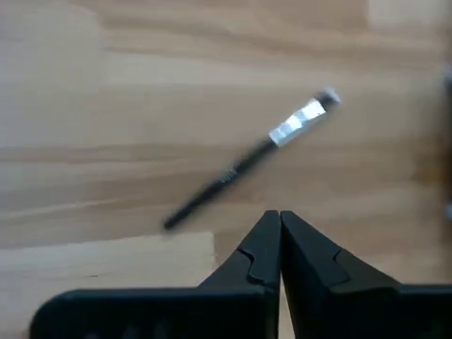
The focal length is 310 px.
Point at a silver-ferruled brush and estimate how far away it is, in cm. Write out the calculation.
Pixel: (249, 162)
Opposite edges: (165, 229), (335, 93)
Size in the image = sqrt((335 - 165)**2 + (229 - 93)**2) = 218 px
True size ~ 14.6 cm
Depth = focal length * true size / size in the image = 310 * 14.6 / 218 = 20.8 cm
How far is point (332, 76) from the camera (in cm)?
21.4
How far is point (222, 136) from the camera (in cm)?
19.2
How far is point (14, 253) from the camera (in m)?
0.162
